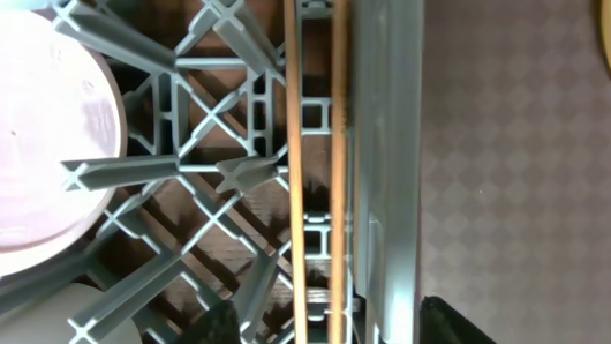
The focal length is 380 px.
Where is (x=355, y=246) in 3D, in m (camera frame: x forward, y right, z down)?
(0.183, 0.025, 0.037)

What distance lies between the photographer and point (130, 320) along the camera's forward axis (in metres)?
0.197

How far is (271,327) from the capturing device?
219mm

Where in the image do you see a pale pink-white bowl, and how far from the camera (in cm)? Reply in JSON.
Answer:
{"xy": [8, 151], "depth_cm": 12.5}

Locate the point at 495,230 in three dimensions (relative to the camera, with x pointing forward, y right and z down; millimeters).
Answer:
(208, 109, 33)

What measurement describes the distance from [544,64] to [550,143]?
44 millimetres

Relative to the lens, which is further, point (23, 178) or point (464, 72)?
point (464, 72)

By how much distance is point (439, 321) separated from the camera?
7.7 centimetres

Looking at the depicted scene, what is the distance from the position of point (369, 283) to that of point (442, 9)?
0.490 feet

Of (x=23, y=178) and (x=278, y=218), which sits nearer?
(x=23, y=178)

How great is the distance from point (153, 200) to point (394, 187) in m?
0.152

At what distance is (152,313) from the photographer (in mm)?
213

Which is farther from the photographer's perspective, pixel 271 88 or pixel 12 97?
pixel 271 88

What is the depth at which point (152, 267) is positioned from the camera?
0.183m

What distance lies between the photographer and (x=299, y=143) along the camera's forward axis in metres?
0.186

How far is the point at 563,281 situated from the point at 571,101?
0.103m

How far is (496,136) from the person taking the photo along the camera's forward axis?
20.4 cm

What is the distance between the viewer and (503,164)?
0.205m
